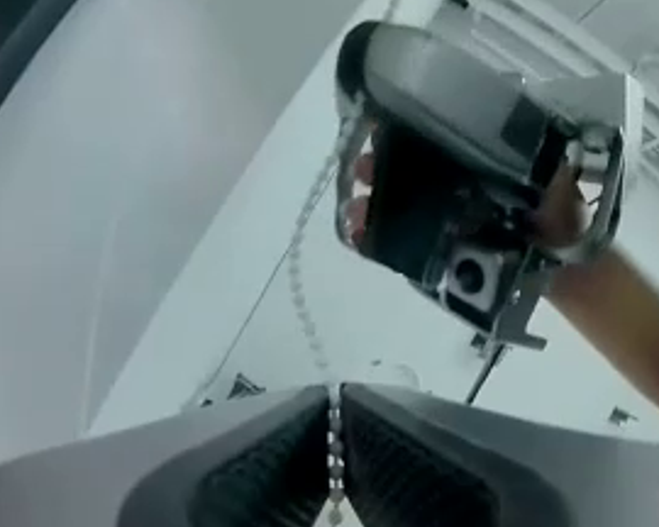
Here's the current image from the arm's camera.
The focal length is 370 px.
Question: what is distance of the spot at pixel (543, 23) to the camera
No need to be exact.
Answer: 5 ft

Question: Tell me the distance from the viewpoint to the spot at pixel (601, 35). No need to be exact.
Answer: 5 ft

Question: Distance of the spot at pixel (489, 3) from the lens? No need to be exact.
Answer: 5 ft

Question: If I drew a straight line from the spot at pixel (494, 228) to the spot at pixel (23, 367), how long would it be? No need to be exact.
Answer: 1 ft

